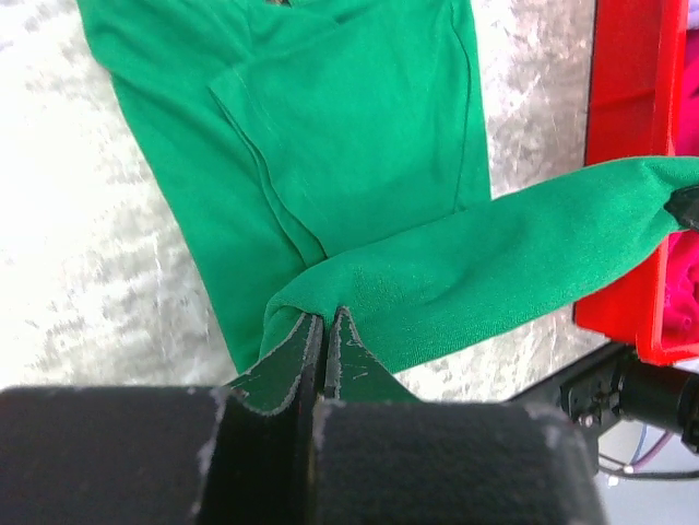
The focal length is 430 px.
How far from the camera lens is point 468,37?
0.944ft

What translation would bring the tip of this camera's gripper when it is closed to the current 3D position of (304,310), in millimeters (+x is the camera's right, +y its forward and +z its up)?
(-9, -7, 3)

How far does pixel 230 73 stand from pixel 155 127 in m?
0.05

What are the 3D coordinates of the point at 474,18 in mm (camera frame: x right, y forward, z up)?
(86, 289, 168)

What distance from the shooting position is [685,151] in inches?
13.92

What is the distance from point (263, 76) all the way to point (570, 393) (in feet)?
1.23

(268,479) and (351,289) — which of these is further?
(351,289)

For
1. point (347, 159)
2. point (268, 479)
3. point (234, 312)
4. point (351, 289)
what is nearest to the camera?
point (268, 479)

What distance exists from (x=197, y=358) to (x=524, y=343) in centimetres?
27.5

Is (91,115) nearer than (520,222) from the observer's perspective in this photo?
No

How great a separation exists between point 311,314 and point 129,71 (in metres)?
0.15

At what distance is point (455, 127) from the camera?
0.973 feet

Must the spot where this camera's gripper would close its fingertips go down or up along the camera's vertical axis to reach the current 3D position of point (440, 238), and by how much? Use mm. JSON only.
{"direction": "up", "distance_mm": 28}

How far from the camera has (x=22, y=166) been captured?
0.613ft

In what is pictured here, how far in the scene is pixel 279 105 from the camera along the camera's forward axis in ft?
0.77

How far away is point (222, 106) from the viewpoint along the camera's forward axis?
0.706 feet

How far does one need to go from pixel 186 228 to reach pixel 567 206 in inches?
6.97

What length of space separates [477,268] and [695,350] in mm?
333

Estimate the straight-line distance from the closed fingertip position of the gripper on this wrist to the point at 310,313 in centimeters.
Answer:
1.4

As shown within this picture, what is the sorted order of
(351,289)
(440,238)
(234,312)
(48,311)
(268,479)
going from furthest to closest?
1. (234,312)
2. (48,311)
3. (440,238)
4. (351,289)
5. (268,479)

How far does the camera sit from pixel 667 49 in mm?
324

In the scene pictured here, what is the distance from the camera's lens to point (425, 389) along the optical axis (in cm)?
31.6

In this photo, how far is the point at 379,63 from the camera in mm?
266

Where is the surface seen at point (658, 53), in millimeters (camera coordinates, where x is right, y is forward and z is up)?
(243, 331, 166)

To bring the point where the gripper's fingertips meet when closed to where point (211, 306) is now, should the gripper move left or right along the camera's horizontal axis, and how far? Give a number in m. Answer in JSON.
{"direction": "left", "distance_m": 0.068}

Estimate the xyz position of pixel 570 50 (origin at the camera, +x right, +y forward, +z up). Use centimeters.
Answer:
(19.8, 37.7, 19.1)

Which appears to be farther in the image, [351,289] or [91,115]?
[91,115]
